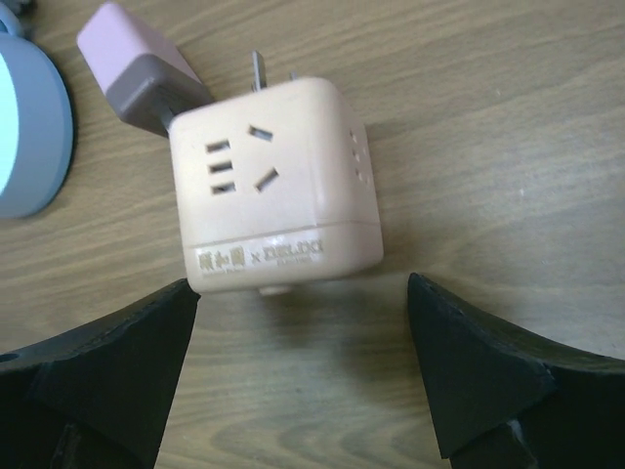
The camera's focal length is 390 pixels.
Query: Please tell me whether the surface at (x=545, y=268) or the surface at (x=28, y=110) is farther from the camera. Reply in plain English.
Result: Looks like the surface at (x=28, y=110).
Query: What distance is the surface at (x=477, y=423) from the camera at? Reply in plain English.
Result: Approximately 87 mm.
Query: Which object lies further away from the lens, the surface at (x=62, y=18) or the surface at (x=425, y=278)? Reply in plain English.
Result: The surface at (x=62, y=18) is farther.
Query: Looking at this photo, what's the depth of the surface at (x=400, y=320)? Reply in plain English.
Result: It's roughly 154 mm from the lens.
Query: What's the camera depth reading for the surface at (x=395, y=132)? Reply in plain English.
Result: I'd estimate 154 mm.
